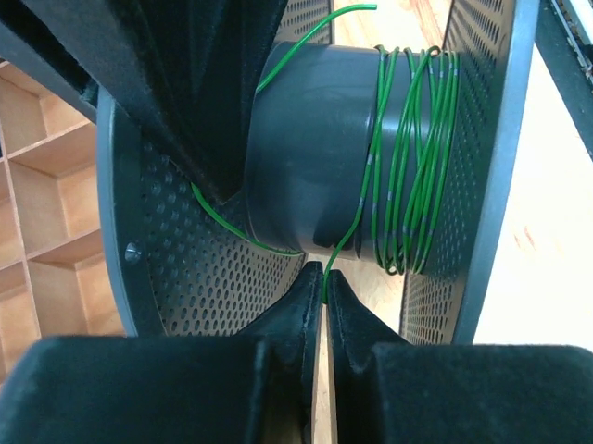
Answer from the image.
Question: Range to pixel (102, 398)? Report lengths in centimeters.
Answer: 3.2cm.

Question: Range to pixel (401, 168)? Report lengths in centimeters.
Answer: 10.9cm.

Question: Range to pixel (67, 96)? Report lengths in centimeters.
Answer: 7.3cm.

Question: Range to pixel (461, 108)? Report lengths in centimeters.
Answer: 9.4cm.

Question: Range to pixel (412, 63)? Report lengths in centimeters.
Answer: 11.0cm.

Question: Range to pixel (586, 236)? Report lengths in centimeters.
Answer: 25.5cm.

